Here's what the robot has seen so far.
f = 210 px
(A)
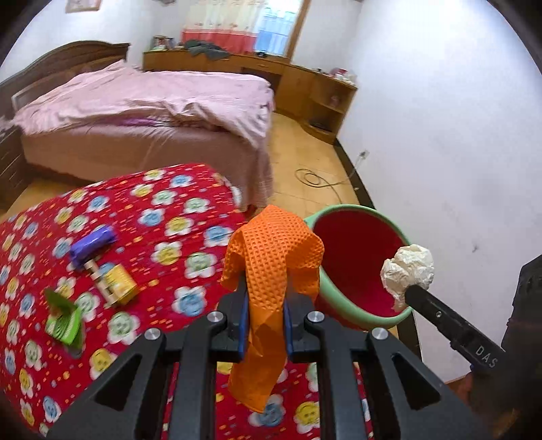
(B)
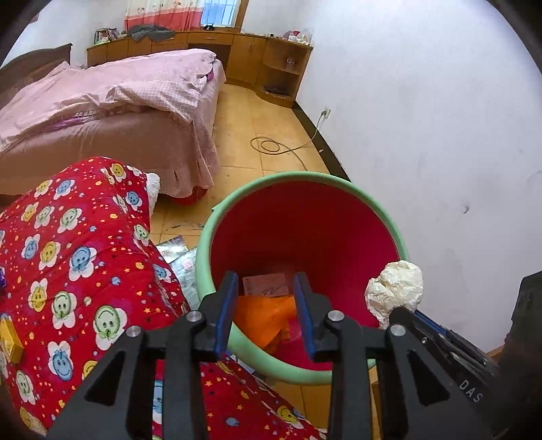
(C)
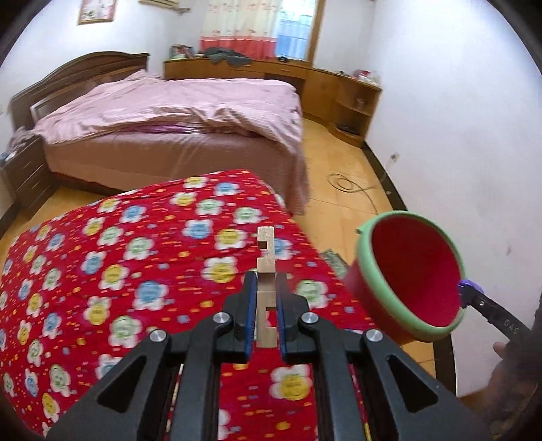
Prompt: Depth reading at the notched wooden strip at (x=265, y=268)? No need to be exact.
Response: In this image, the depth of the notched wooden strip at (x=265, y=268) is roughly 118 mm.

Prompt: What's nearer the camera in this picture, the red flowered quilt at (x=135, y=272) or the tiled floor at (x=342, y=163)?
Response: Of the red flowered quilt at (x=135, y=272) and the tiled floor at (x=342, y=163), the one in front from the camera's view is the red flowered quilt.

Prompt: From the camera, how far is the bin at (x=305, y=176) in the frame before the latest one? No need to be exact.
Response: The photo places the bin at (x=305, y=176) in the frame before the latest one at a depth of 264 mm.

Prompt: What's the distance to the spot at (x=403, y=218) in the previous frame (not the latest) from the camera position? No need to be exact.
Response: The spot at (x=403, y=218) in the previous frame (not the latest) lies at roughly 796 mm from the camera.

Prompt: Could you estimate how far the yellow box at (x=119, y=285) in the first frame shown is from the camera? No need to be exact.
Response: The range from the camera to the yellow box at (x=119, y=285) in the first frame shown is 179 mm.

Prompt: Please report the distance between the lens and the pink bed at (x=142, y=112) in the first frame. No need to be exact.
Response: The pink bed at (x=142, y=112) in the first frame sits 716 mm from the camera.

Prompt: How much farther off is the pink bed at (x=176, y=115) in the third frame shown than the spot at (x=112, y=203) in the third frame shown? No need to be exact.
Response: How much farther the pink bed at (x=176, y=115) in the third frame shown is than the spot at (x=112, y=203) in the third frame shown from the camera: 490 mm.

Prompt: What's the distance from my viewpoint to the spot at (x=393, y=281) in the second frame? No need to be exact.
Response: Along the camera's viewing axis, the spot at (x=393, y=281) in the second frame is 142 mm out.

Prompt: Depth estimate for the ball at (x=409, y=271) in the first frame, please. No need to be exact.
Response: Measured from the camera, the ball at (x=409, y=271) in the first frame is 145 mm away.

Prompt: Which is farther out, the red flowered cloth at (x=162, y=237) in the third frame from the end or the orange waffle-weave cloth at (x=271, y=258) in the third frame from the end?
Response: Between the red flowered cloth at (x=162, y=237) in the third frame from the end and the orange waffle-weave cloth at (x=271, y=258) in the third frame from the end, the object deeper in the scene is the red flowered cloth.

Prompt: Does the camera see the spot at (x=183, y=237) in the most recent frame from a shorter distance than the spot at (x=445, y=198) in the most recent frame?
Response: yes

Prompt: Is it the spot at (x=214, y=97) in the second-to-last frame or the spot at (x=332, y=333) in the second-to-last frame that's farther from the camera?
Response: Checking the spot at (x=214, y=97) in the second-to-last frame against the spot at (x=332, y=333) in the second-to-last frame, the farther from the camera turns out to be the spot at (x=214, y=97) in the second-to-last frame.

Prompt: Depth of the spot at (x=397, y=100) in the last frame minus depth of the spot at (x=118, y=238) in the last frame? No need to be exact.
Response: Compared with the spot at (x=118, y=238) in the last frame, the spot at (x=397, y=100) in the last frame is farther from the lens by 1173 mm.

